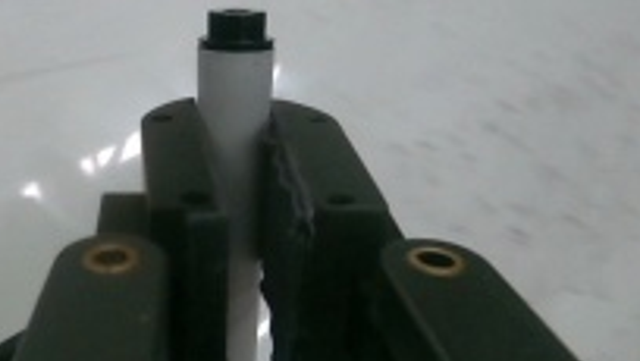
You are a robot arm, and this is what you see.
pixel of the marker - [236, 161]
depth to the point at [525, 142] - 251 mm
